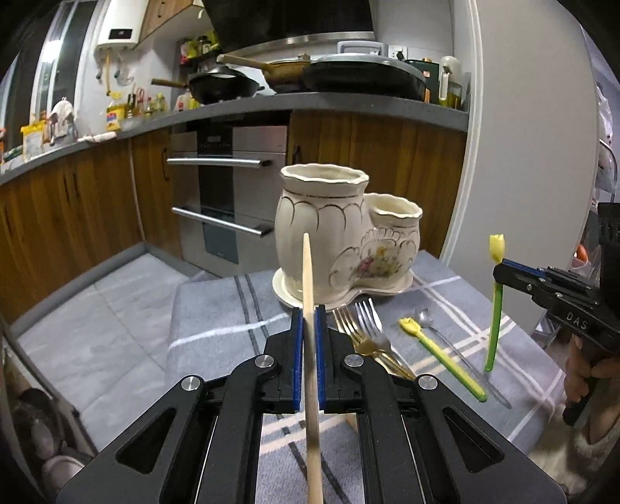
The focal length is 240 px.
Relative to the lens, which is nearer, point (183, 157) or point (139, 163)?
point (183, 157)

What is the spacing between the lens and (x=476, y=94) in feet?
0.869

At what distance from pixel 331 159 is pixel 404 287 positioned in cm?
38.9

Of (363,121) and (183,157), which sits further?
(183,157)

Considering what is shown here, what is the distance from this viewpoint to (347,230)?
0.689 feet

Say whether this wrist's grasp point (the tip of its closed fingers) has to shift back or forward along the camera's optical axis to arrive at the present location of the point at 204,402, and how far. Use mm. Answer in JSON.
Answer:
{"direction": "back", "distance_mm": 69}

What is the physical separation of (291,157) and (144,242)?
1.210 m

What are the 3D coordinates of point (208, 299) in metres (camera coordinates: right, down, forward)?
(-0.126, 0.053, 0.274)

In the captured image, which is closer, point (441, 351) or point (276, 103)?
point (441, 351)

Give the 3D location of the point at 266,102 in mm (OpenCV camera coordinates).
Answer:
(-113, -400, 524)

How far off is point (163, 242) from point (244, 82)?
922 millimetres

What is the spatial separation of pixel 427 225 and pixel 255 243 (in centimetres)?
53.7

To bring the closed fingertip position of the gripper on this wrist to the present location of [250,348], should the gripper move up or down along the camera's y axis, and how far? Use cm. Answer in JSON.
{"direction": "down", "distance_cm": 5.6}

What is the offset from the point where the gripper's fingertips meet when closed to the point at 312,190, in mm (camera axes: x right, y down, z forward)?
(2, -89, 63)

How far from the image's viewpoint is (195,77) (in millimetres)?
756

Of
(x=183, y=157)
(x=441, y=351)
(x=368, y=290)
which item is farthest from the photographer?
(x=183, y=157)

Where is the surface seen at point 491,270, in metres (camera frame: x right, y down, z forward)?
(0.338, 0.026, 0.351)

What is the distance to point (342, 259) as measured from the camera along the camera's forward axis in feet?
0.722

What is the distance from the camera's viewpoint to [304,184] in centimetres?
19.3

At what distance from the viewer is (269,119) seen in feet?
1.962

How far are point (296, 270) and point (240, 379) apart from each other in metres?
0.171

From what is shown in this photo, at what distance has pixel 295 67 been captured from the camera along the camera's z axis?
0.631 meters

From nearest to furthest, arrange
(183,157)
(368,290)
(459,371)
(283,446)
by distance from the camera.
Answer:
(283,446), (459,371), (368,290), (183,157)

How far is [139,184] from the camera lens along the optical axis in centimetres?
103.2

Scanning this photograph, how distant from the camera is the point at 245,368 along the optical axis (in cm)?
7.4

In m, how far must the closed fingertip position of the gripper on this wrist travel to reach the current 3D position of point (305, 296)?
0.014

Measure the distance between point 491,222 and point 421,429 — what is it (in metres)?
0.416
